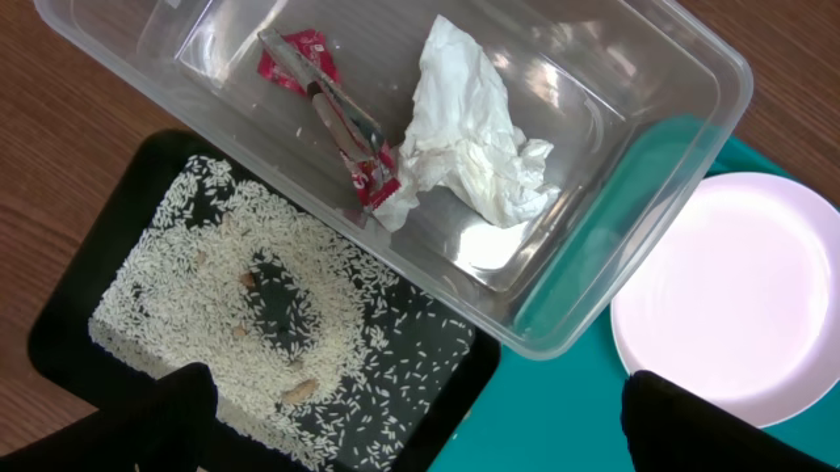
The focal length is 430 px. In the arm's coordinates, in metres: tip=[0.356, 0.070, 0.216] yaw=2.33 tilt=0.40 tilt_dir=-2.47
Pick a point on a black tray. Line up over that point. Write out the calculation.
Black tray: at (71, 361)
Going straight down, the gripper lands at: (408, 266)
Offset right in the picture ~ -0.236 m
Offset up in the picture ~ -0.068 m
Picture right, in the arm's axes = (cos(yaw), sin(yaw)) = (cos(2.33), sin(2.33)) = (-0.688, 0.725)
Picture up, in the arm's axes = (-sin(yaw), cos(yaw)) = (-0.725, -0.688)
Move = offset right * picture right + offset up * picture up = -0.236 * (-0.688, 0.725) + (-0.068) * (-0.725, -0.688) = (0.212, -0.124) m
New position = tip + move = (0.356, 0.070) + (0.212, -0.124) = (0.568, -0.054) m
Length of the move = sqrt(0.212**2 + (-0.124)**2) = 0.246 m
Lined up already (within 0.02 m)? 0.246 >= 0.02, so no
